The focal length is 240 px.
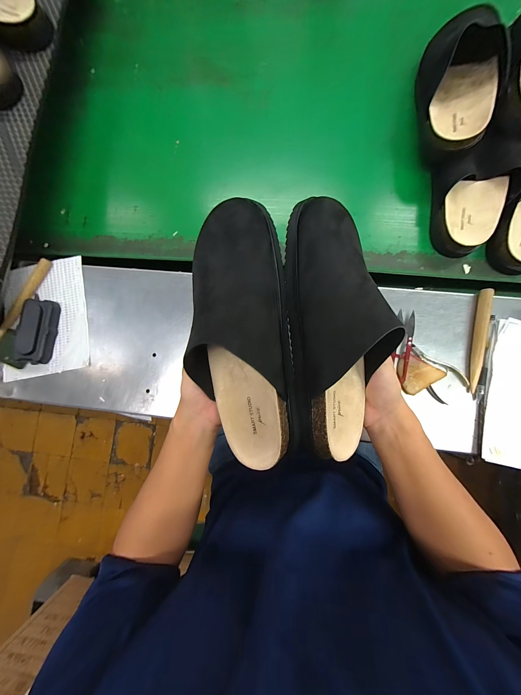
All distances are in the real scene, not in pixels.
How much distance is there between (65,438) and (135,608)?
1.327 metres

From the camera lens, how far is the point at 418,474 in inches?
10.33

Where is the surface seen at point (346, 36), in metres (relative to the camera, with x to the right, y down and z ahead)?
(0.176, -0.636, 0.484)

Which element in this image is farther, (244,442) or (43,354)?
(43,354)

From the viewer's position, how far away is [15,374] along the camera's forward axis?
0.411 metres

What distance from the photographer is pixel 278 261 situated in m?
0.235

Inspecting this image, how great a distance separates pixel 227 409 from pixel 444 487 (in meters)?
0.250

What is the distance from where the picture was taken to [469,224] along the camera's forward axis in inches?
15.18

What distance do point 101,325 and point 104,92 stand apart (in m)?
0.511

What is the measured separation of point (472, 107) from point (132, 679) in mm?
753

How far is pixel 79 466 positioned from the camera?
1169 mm

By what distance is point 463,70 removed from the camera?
0.397 m

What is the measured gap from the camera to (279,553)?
0.725ft

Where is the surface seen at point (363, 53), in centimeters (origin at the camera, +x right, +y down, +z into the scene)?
(20.8, -59.4, 47.9)

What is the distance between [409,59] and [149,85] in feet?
1.752

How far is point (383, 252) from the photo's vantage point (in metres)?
0.413

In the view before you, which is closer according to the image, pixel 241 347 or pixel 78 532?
pixel 241 347

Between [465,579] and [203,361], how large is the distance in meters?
0.338

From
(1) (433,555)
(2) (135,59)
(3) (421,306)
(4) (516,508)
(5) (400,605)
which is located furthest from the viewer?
(4) (516,508)

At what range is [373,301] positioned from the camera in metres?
0.205

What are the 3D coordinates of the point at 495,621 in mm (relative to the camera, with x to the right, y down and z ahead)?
(180, 210, 181)

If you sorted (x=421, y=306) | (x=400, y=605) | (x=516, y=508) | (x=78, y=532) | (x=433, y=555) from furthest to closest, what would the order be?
(x=78, y=532) → (x=516, y=508) → (x=421, y=306) → (x=433, y=555) → (x=400, y=605)

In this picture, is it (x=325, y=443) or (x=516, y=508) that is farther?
(x=516, y=508)
